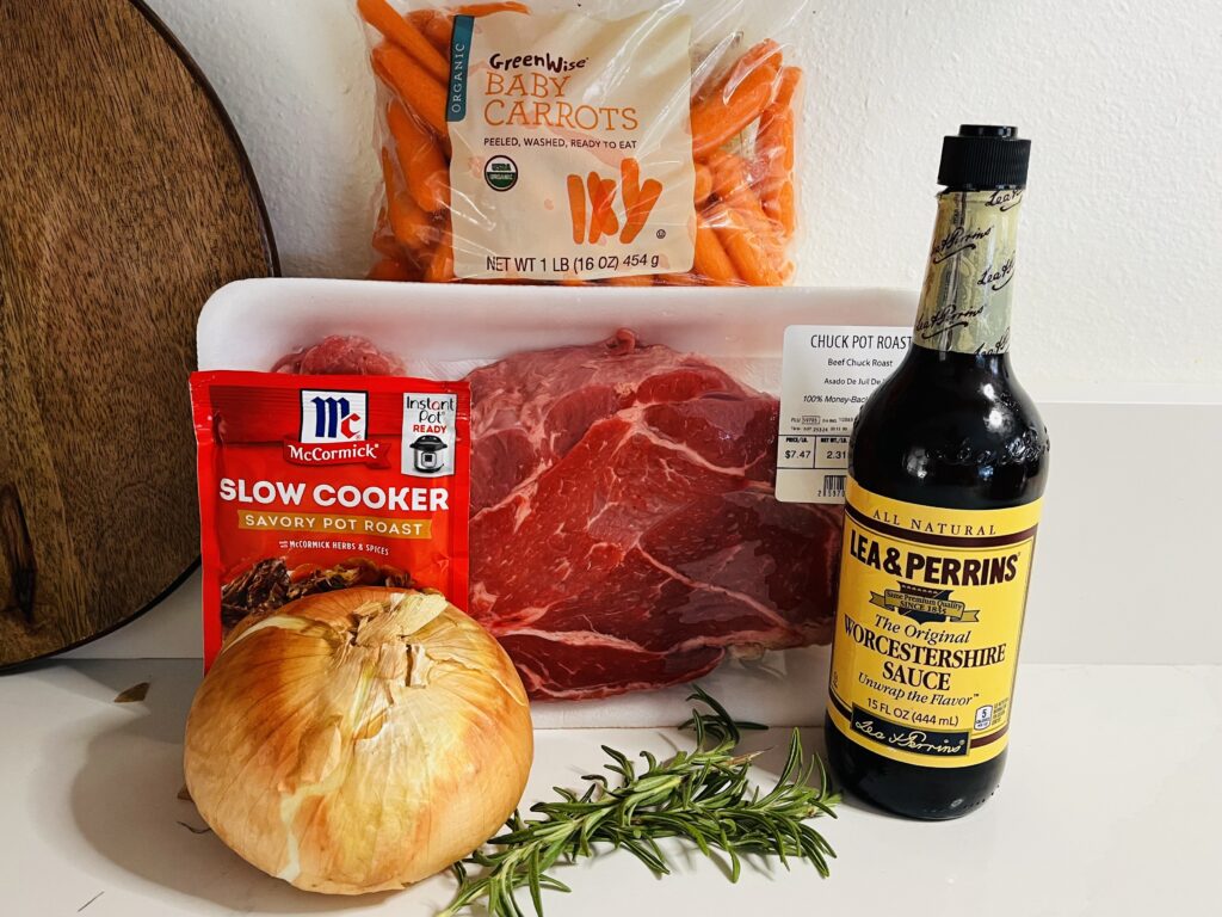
Estimate how far from the lens the worcestershire sauce bottle at 939,517 is. Use centimeters.
Answer:
47.3 centimeters
the depth at the paper neck wrapper on bottle at 970,272? Use centimeters.
Answer:
45.8 centimeters
Looking at this photo, would you say the raw red meat at 634,522 is nearer to the camera than the yellow onion at 358,740?
Answer:
No
Depth of the surface at 1208,158 from the viewer? Use centimeters.
Answer:
58.5 centimeters
How far are the paper neck wrapper on bottle at 970,272 and the yellow onion at 358,740 from each other? Use centimeters.
Answer:
24.3 centimeters
Depth estimate for the red seasoning packet at 327,490, please. Use centimeters.
Answer:
53.4 centimeters
What's the range from the camera to the surface at 741,514? Use centimeters.
Answer:
55.4 centimeters
